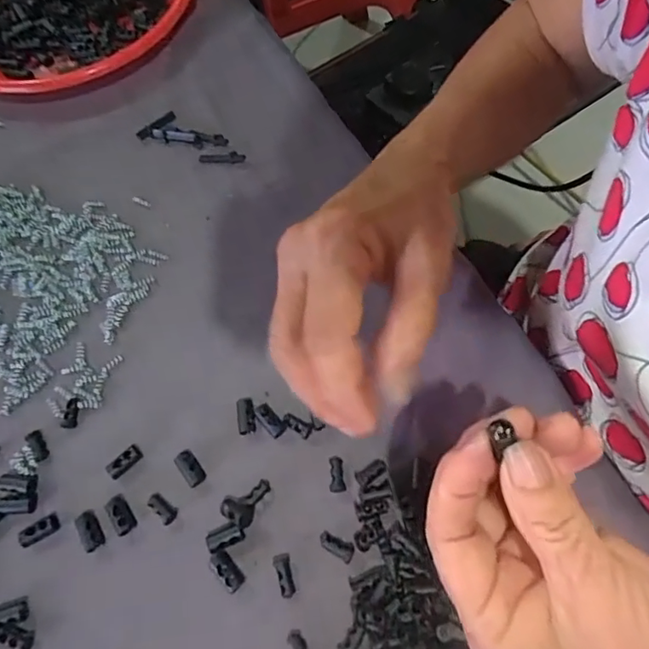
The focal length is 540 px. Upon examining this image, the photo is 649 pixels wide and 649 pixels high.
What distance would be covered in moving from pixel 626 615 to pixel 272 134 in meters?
0.340

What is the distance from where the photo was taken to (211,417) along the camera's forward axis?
30.8 cm

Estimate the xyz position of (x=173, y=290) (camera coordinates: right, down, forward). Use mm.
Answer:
(-97, -23, 342)

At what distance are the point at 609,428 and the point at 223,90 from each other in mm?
343

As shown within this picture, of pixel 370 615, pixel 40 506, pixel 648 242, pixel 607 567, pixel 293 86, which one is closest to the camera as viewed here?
pixel 607 567

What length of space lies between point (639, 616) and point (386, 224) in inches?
5.96

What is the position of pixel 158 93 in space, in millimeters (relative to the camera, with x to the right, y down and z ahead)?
(-128, -179, 402)

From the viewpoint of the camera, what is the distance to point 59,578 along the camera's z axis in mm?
281

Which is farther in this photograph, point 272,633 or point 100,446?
point 100,446

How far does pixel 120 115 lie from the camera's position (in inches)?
15.86

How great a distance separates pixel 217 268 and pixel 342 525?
0.559 ft

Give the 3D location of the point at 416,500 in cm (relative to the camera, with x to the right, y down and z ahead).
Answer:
(4.6, 8.8, 28.3)

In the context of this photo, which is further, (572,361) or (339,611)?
(572,361)

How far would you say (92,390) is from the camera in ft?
1.043

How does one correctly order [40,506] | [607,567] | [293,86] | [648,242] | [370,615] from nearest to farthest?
1. [607,567]
2. [648,242]
3. [370,615]
4. [40,506]
5. [293,86]

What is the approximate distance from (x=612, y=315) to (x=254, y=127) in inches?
10.80

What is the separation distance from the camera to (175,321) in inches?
13.06

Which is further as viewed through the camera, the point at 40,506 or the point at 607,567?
the point at 40,506

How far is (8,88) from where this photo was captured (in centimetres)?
40.3

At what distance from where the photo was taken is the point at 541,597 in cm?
20.0

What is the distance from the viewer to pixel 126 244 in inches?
14.09

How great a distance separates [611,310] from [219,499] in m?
0.212

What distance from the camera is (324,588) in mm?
273
